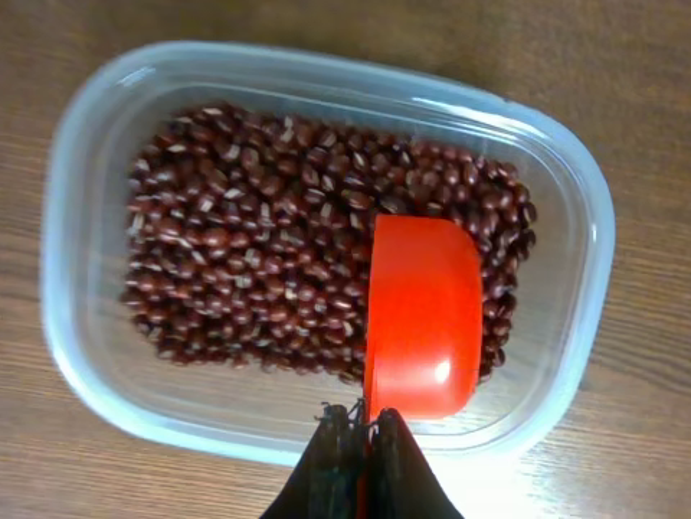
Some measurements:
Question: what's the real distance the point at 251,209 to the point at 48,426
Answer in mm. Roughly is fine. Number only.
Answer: 154

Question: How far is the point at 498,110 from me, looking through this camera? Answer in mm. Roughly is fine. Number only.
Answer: 129

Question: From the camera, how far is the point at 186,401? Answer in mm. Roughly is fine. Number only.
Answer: 216

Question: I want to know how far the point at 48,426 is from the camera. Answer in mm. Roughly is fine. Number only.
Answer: 219

